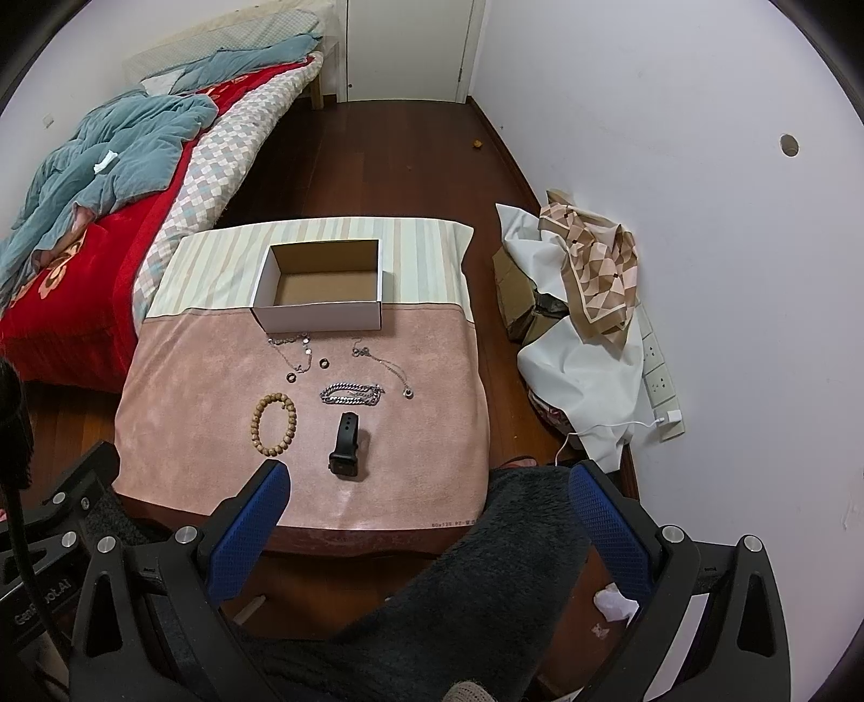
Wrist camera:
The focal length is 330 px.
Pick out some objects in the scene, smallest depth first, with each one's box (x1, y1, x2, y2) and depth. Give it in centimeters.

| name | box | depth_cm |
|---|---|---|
| black smartwatch | [329, 412, 359, 477] | 36.1 |
| silver necklace | [320, 383, 384, 406] | 43.8 |
| white cardboard box | [252, 239, 383, 334] | 51.0 |
| white charger plug | [656, 409, 683, 426] | 61.7 |
| white power strip | [636, 302, 685, 441] | 69.3 |
| brown patterned paper bag | [539, 191, 638, 350] | 76.7 |
| brown cardboard box | [493, 247, 568, 343] | 87.9 |

